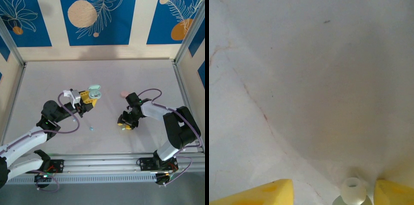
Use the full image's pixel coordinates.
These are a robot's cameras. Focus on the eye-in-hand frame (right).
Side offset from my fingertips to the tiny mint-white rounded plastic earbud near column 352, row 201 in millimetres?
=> 8 to the right
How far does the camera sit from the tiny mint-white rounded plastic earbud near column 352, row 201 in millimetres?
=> 86
